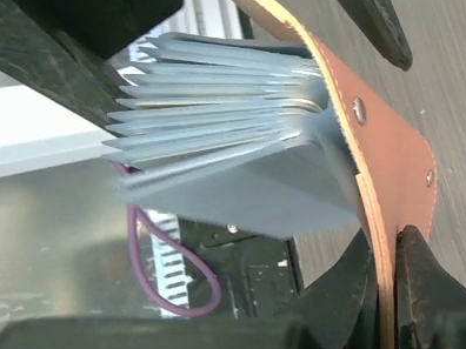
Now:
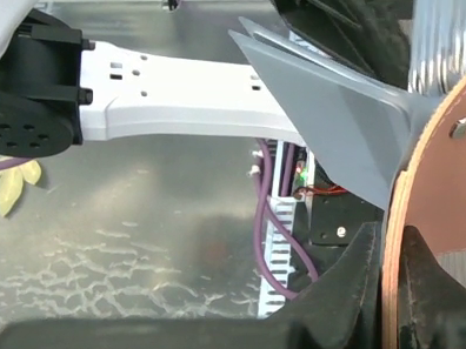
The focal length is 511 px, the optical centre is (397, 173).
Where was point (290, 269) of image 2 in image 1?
[187, 279]
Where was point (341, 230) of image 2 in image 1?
[232, 226]
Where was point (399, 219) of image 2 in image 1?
moved
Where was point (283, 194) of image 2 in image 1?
hidden
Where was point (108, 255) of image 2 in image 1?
out of view
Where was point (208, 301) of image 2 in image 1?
hidden
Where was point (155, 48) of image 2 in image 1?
out of view
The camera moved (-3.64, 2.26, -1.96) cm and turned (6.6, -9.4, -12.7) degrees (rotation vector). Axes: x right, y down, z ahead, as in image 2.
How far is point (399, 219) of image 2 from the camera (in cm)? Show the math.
Match in image 1: it moved, so can't triangulate
Estimated depth ≈ 11.3 cm
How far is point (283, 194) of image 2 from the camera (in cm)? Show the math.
Match in image 1: hidden, so can't triangulate
Estimated depth ≈ 57.4 cm
